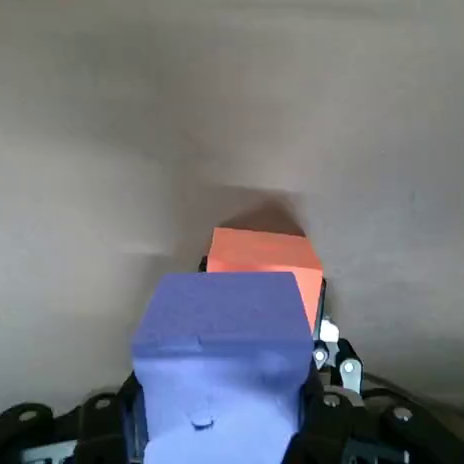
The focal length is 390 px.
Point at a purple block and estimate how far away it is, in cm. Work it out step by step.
Pixel: (221, 348)
Endpoints: (134, 368), (309, 368)
Apparent size = 309 - 134 = 175 px
True size ≈ 5.3 cm
Depth = focal length × true size / apparent size = 390 × 5.3 / 175 = 11.8 cm
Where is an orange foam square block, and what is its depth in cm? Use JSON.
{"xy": [239, 251], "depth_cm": 21.1}
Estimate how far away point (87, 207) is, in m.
0.259
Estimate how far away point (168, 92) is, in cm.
23.9
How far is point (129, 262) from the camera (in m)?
0.270
